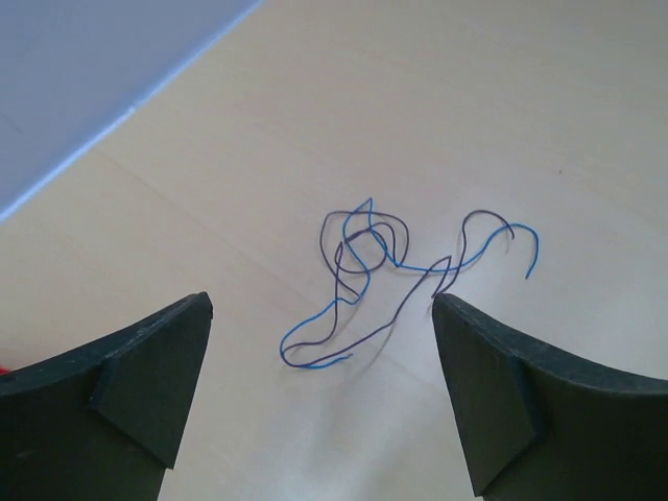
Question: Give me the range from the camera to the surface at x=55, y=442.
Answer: The camera is 6.9cm from the surface at x=55, y=442.

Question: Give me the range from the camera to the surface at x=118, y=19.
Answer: The camera is 43.7cm from the surface at x=118, y=19.

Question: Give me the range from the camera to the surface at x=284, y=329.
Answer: The camera is 35.4cm from the surface at x=284, y=329.

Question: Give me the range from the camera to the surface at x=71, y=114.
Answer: The camera is 45.0cm from the surface at x=71, y=114.

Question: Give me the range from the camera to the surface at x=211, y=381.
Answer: The camera is 34.1cm from the surface at x=211, y=381.

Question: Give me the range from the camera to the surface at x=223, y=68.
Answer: The camera is 51.2cm from the surface at x=223, y=68.

